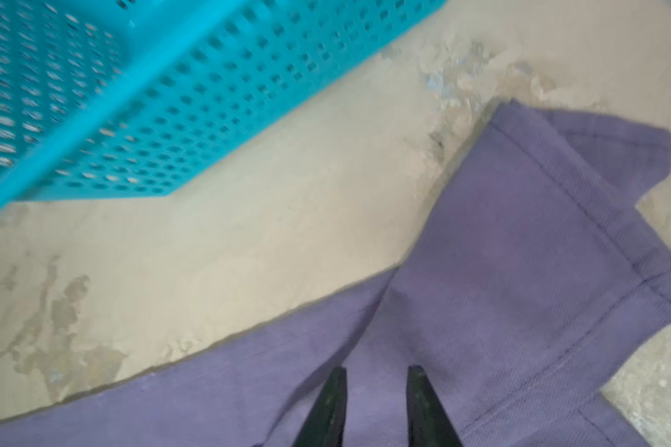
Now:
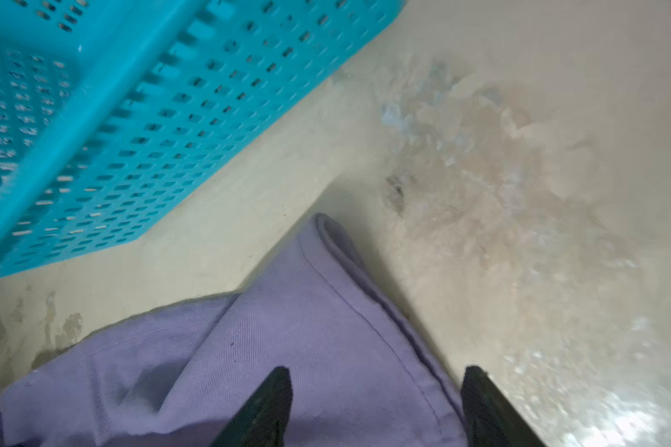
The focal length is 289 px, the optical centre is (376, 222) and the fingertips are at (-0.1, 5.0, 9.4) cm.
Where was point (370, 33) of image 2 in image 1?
[419, 16]
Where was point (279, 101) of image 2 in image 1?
[331, 70]
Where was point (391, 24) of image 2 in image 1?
[437, 11]
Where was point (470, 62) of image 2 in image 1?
[505, 41]
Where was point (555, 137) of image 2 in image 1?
[575, 98]
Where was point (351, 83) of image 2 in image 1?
[399, 58]
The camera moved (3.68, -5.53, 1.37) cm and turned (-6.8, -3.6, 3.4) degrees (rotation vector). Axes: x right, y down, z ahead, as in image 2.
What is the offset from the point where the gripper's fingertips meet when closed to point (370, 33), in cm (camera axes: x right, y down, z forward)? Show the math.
Match in image 1: (419, 16)
Lens distortion: small
With the camera's turn undone = (419, 16) rotated by (6.8, 3.6, -3.4) degrees = (428, -47)
Parallax in y = -47 - 33 = -80 px
Pixels from centre = -47 - 222 = -269 px
Depth = (focal length * move down - pixels from centre * move ahead) / parallax = (289 * (-5.53) - (-269) * 1.37) / (-80) = (-1598.17 - (-368.53)) / (-80) = -1229.64 / (-80) = 15.4 cm
Right of the camera ~ -0.3 cm
Down from the camera ~ -9.4 cm
From the fingertips = (right, down, depth) - fingertips = (-0.3, -9.4, 15.4) - (-0.1, 5.0, 9.4) = (-0.2, -14.4, 6.0) cm
Would the fingertips close on that exact spot? no
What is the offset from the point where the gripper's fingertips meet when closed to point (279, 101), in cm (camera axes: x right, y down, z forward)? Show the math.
Match in image 1: (331, 70)
Lens distortion: small
With the camera's turn undone = (331, 70) rotated by (6.8, 3.6, -3.4) degrees = (336, 27)
Parallax in y = 27 - 101 = -74 px
Pixels from centre = 27 - 222 = -195 px
Depth = (focal length * move down - pixels from centre * move ahead) / parallax = (289 * (-5.53) - (-195) * 1.37) / (-74) = (-1598.17 - (-267.15)) / (-74) = -1331.02 / (-74) = 18.0 cm
Right of the camera ~ -6.1 cm
Down from the camera ~ -7.0 cm
From the fingertips = (right, down, depth) - fingertips = (-6.1, -7.0, 18.0) - (-0.1, 5.0, 9.4) = (-6.0, -12.0, 8.6) cm
Would the fingertips close on that exact spot? no
